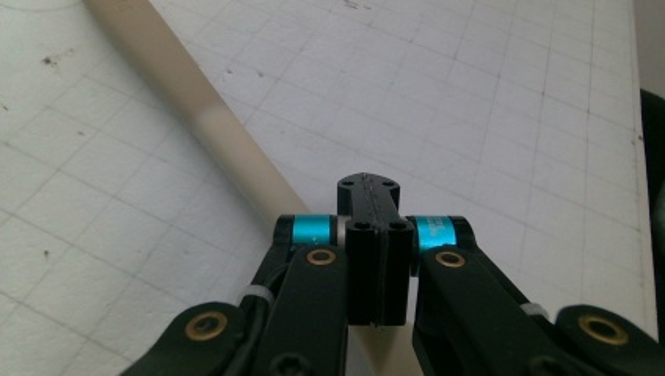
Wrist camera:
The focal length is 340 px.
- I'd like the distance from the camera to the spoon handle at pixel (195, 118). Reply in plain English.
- I'd say 134 millimeters.
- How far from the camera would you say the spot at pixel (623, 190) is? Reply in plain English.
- Looks like 150 millimeters.
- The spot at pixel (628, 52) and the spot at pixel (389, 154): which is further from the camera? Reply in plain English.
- The spot at pixel (628, 52) sits farther back.
